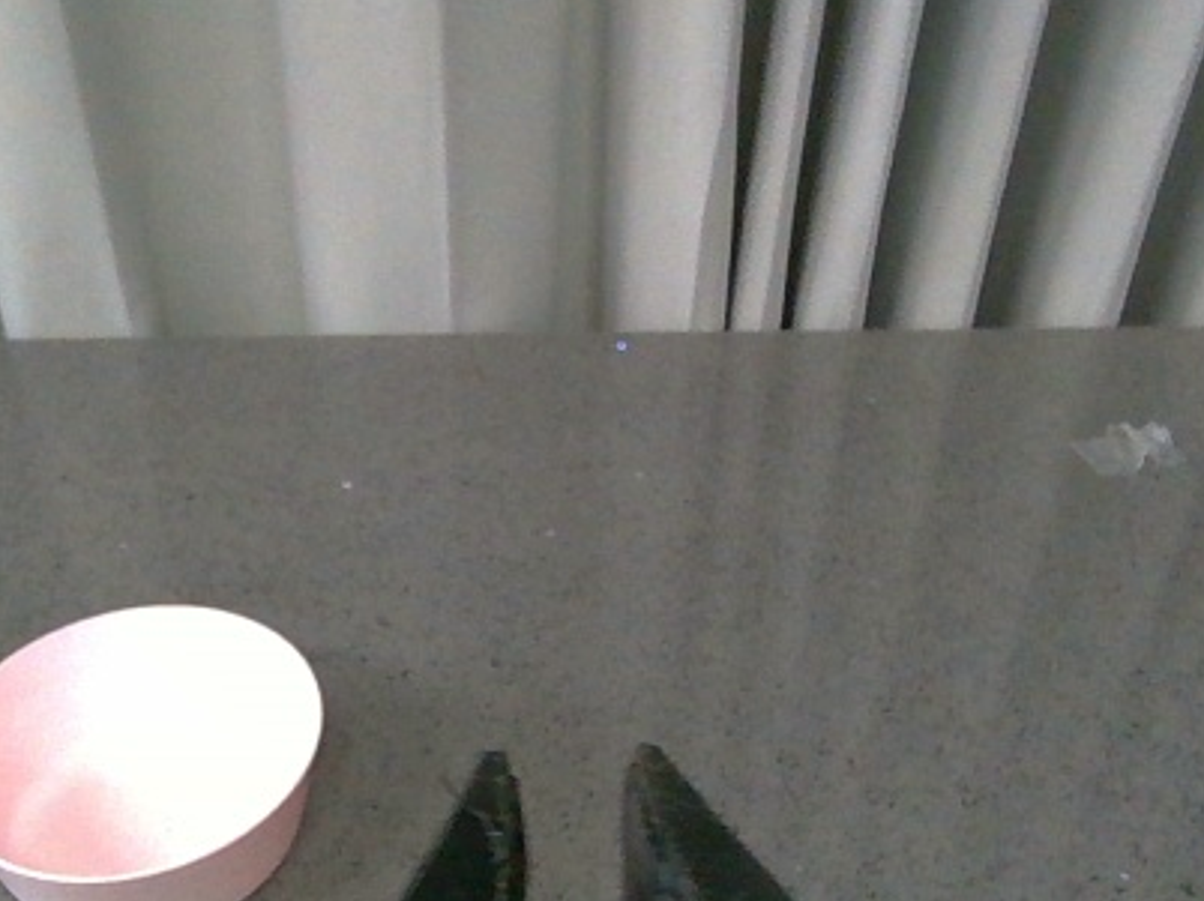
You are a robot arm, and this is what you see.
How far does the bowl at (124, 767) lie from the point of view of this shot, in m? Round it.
Looks like 0.42 m.
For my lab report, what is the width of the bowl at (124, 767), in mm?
Close to 121 mm.
